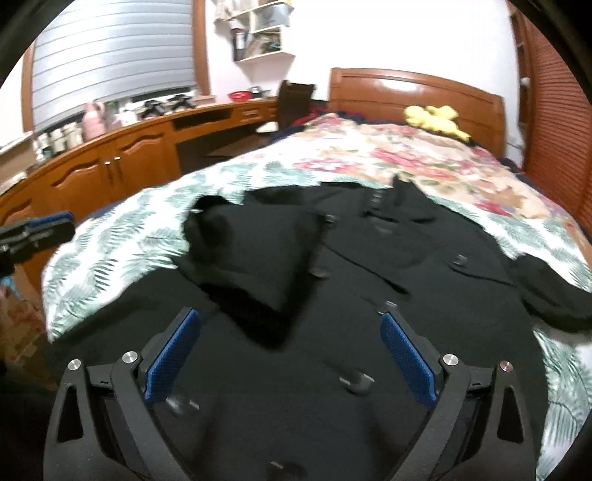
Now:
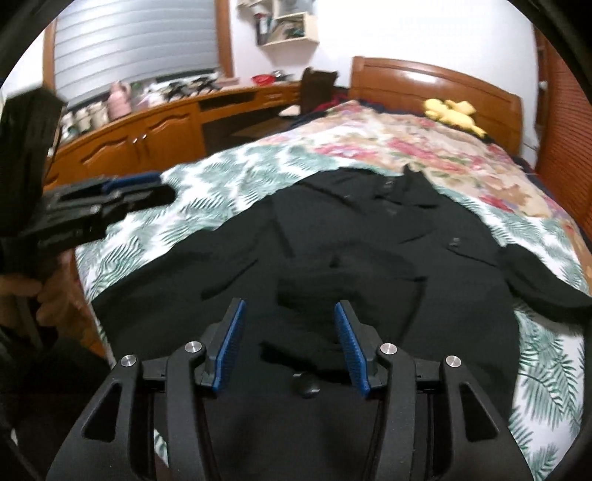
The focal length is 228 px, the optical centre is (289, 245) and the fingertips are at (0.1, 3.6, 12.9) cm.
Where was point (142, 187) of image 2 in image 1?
[45, 225]
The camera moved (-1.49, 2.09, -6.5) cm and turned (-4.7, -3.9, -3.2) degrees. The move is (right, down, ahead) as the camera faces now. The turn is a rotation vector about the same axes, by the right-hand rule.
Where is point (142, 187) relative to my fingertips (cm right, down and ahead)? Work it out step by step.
Match in image 1: (45, 225)
Lens distortion: too large to triangulate
Estimated depth ≈ 13.8 cm
Right of the camera ≈ -10.8 cm
Down from the camera ≈ -4.2 cm
Offset = (right, down, depth) - fingertips = (-10.8, -4.2, 13.8) - (0.1, 3.6, 12.9) = (-10.9, -7.8, 0.9) cm
Between the fingers? no
